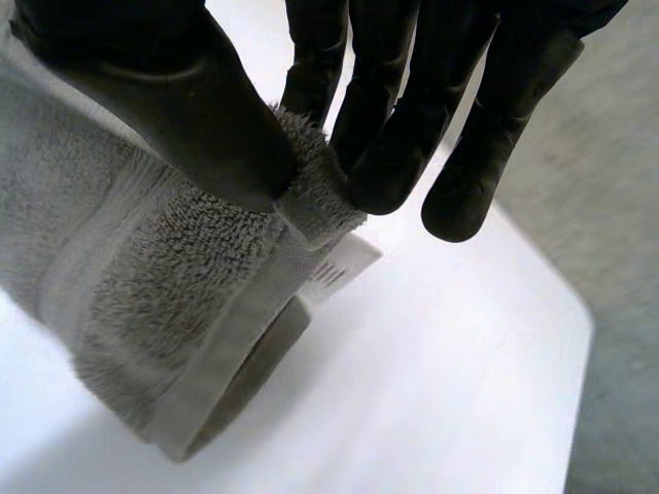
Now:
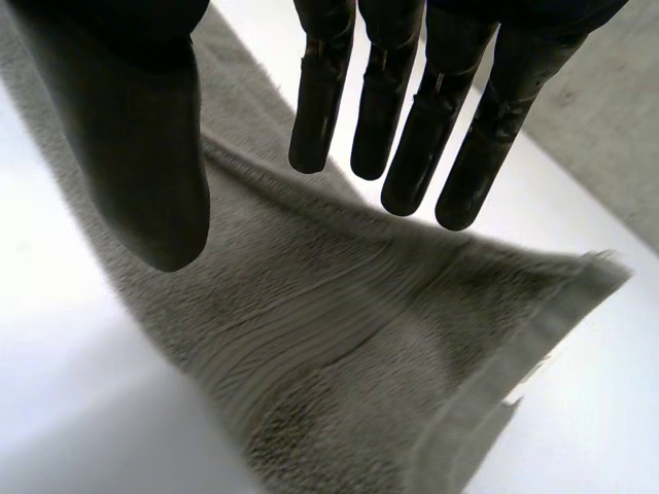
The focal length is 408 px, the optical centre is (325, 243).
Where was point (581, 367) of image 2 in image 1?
[410, 332]
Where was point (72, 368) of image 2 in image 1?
out of view
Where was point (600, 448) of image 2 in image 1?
[409, 396]
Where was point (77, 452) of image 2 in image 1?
out of view
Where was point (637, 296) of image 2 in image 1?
[482, 264]
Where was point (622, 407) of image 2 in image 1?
[438, 362]
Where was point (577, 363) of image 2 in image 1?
[407, 329]
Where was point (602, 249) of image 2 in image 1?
hidden
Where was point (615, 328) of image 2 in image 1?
[452, 295]
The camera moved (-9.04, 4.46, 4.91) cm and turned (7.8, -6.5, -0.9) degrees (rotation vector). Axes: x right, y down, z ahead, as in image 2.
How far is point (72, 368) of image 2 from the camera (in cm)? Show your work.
Match in image 1: out of view, so can't triangulate
Depth by eye ~ 22.9 cm
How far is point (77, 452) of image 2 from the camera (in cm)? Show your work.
Match in image 1: out of view, so can't triangulate
Depth by eye ~ 21.1 cm
